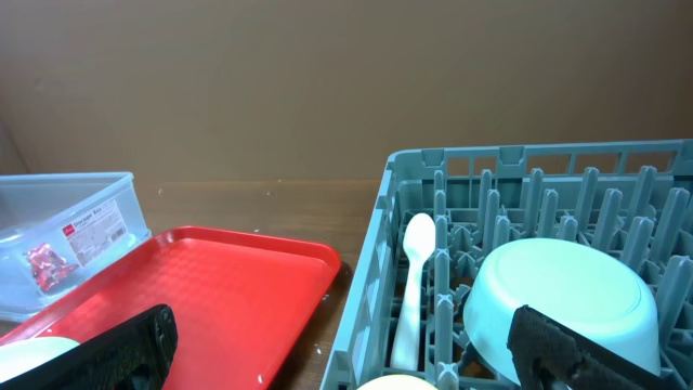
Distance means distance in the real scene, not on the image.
<question>Could you work out the distance between the spot at <158, 64> and the spot at <142, 146>? Reply in plain English.</question>
<answer>About 18.8cm, straight-line.</answer>
<question>Say the depth of the spot at <133, 75>. Reply in plain English.</question>
<answer>67.0cm from the camera.</answer>
<question>I want to know how far the spot at <162, 299> is from the spot at <584, 236>. Reply in plain English.</question>
<answer>It's about 47.1cm.</answer>
<question>Where along the depth axis is the spot at <584, 236>, counting from the camera? Reply in plain English.</question>
<answer>Roughly 37.2cm.</answer>
<question>closer one? the spot at <162, 299> / the spot at <142, 146>
Reply in plain English.</question>
<answer>Should be the spot at <162, 299>.</answer>
<question>I need to know: is the spot at <158, 64> nearer the camera than the spot at <567, 295> is? True or false?</question>
<answer>False.</answer>
<question>The spot at <351, 224> — depth? Reply in plain English.</question>
<answer>Close to 50.5cm.</answer>
<question>Next, the distance between the spot at <133, 75> and the spot at <351, 224>. Reply in plain English.</question>
<answer>Close to 52.3cm.</answer>
